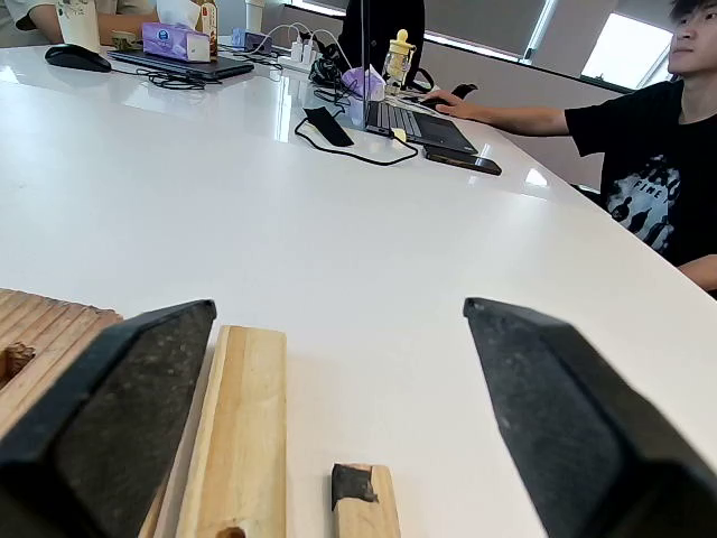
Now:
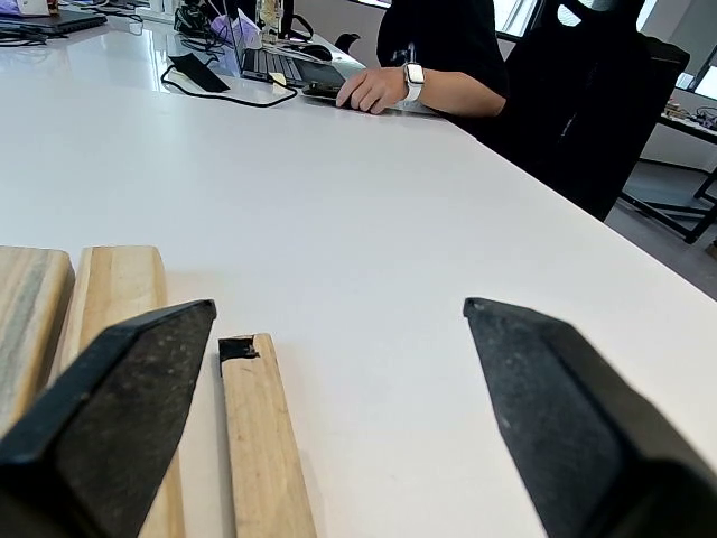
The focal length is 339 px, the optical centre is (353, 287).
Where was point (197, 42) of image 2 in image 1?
[327, 92]
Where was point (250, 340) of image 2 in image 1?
[368, 473]
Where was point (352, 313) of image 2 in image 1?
[472, 438]
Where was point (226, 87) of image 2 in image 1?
[351, 142]
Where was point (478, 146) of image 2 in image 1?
[608, 221]
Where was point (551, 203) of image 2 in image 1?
[707, 310]
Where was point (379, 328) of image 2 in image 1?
[505, 469]
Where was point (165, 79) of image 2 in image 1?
[298, 131]
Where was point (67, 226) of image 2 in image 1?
[204, 284]
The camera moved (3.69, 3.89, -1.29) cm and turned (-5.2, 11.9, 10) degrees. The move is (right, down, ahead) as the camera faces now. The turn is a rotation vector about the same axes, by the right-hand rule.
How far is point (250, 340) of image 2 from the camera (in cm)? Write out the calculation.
Same point in image 1: (368, 473)
Lens distortion: small
With the camera's turn undone = (368, 473) rotated by (5.2, -11.9, -10) degrees = (327, 436)
Shift in y = 436 - 340 = 96 px
Pixels from centre = 436 - 287 = 149 px
Depth = (focal length × move down - pixels from centre × move ahead) / shift = (339 × 3.89 - 149 × (-1.29)) / 96 = (1318.71 - (-192.21)) / 96 = 1510.92 / 96 = 15.7 cm
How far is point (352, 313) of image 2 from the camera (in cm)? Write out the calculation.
Same point in image 1: (472, 438)
Lens distortion: small
With the camera's turn undone = (472, 438) rotated by (5.2, -11.9, -10) degrees = (414, 381)
Shift in y = 381 - 313 = 68 px
Pixels from centre = 381 - 287 = 94 px
Depth = (focal length × move down - pixels from centre × move ahead) / shift = (339 × 3.89 - 94 × (-1.29)) / 68 = (1318.71 - (-121.26)) / 68 = 1439.97 / 68 = 21.2 cm
